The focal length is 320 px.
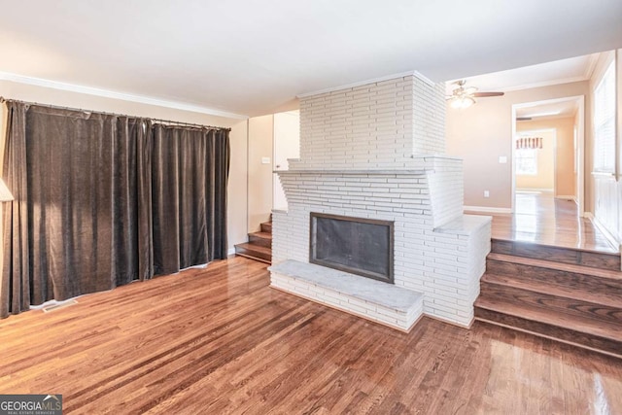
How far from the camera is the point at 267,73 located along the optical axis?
309 centimetres

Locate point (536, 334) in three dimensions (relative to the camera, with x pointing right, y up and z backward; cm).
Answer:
(192, -108, -270)

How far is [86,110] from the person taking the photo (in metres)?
3.58

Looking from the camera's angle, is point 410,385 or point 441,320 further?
point 441,320

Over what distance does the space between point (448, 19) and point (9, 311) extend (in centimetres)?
457

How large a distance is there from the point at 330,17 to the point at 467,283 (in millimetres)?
2463

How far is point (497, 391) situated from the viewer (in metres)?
2.03

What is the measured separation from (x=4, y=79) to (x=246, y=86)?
2.29 m

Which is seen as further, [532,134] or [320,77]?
[532,134]

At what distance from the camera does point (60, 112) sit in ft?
10.9

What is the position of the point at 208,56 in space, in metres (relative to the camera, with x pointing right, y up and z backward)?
(-0.87, 1.27, -2.68)

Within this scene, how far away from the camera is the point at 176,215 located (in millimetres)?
4320

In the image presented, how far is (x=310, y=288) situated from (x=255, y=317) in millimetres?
726

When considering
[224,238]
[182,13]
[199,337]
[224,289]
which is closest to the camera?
[182,13]

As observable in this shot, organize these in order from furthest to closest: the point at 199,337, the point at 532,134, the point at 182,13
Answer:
the point at 532,134
the point at 199,337
the point at 182,13

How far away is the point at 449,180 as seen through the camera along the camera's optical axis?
3553 mm

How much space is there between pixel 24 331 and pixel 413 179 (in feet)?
12.4

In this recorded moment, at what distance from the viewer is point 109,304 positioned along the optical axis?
3381 millimetres

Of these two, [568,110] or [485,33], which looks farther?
[568,110]

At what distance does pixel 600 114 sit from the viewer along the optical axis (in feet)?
14.1

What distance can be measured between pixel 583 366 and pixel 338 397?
1.80 meters

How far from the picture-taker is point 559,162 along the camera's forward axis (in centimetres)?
876

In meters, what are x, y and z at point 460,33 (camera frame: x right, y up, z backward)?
(1.05, 1.22, -2.23)
